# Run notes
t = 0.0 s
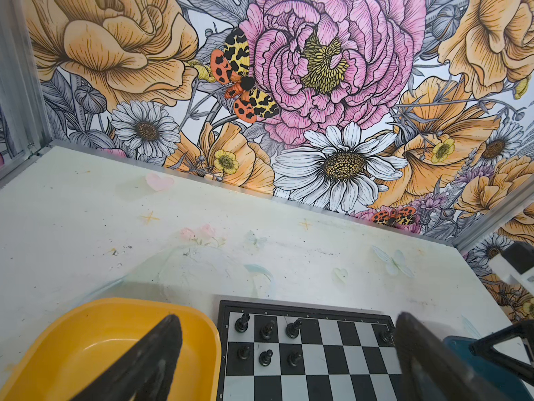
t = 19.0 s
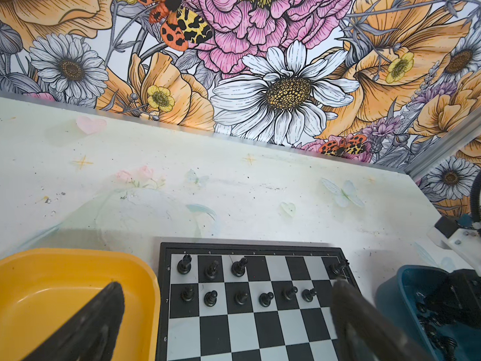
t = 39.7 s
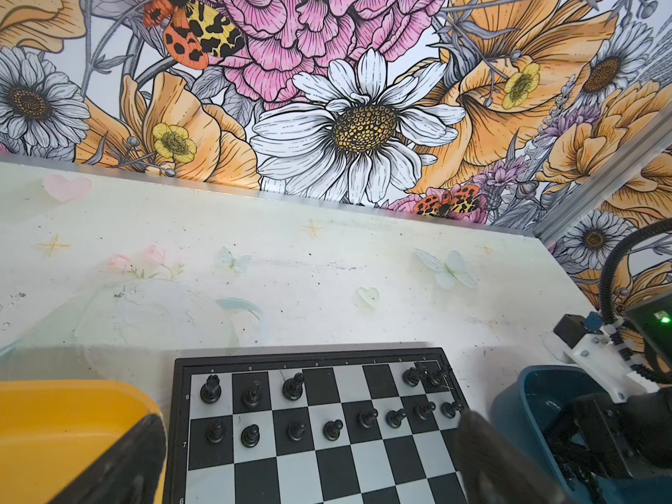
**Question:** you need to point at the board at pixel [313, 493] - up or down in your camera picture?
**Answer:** Down

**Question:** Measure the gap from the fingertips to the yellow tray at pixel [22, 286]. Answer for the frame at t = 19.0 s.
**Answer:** 10.4 inches

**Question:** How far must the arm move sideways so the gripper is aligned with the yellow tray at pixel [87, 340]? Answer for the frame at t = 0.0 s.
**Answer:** 8.7 inches to the left

